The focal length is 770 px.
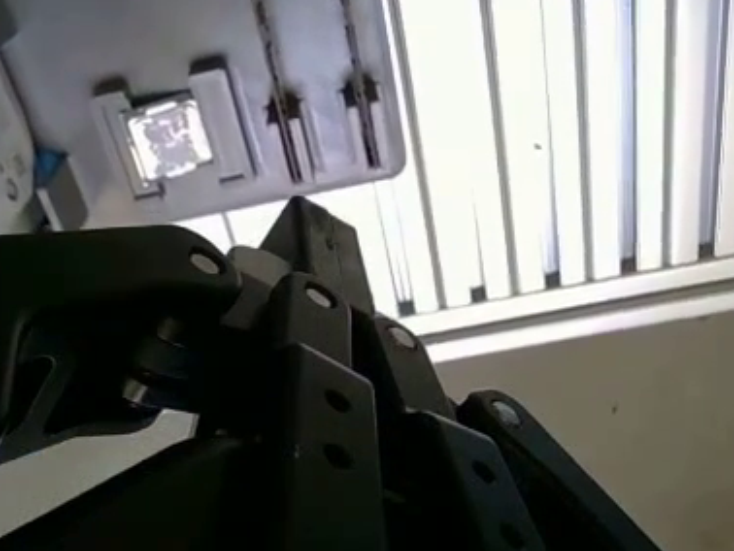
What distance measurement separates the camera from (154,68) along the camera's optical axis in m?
0.338

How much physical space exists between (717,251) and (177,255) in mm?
378

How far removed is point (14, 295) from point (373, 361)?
5.4 centimetres

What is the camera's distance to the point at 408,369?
0.117 m

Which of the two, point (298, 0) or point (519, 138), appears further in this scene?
point (519, 138)

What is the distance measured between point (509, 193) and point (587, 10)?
9.2cm

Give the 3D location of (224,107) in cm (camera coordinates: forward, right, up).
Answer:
(34.5, -6.5, 7.6)

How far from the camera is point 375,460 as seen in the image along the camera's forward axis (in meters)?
0.085

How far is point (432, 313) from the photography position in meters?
0.431

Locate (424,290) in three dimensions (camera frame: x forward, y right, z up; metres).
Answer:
(0.423, 0.030, -0.008)

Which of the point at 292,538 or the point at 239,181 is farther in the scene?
the point at 239,181

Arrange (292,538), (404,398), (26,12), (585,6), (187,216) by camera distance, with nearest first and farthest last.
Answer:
1. (292,538)
2. (404,398)
3. (26,12)
4. (585,6)
5. (187,216)

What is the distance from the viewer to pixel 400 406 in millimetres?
106

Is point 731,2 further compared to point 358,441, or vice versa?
point 731,2

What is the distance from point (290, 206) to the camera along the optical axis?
0.505 feet

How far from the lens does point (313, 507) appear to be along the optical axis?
2.89 inches

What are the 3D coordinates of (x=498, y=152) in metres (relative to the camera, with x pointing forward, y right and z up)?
(0.384, 0.063, 0.060)

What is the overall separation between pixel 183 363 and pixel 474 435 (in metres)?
0.041

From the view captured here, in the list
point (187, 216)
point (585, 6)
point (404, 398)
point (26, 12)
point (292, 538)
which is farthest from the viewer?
point (187, 216)

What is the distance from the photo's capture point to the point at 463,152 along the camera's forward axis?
0.382 m

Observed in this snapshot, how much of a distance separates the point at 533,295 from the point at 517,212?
0.173 ft

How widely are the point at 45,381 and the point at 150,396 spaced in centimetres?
1.8

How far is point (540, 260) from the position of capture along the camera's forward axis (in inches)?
16.53
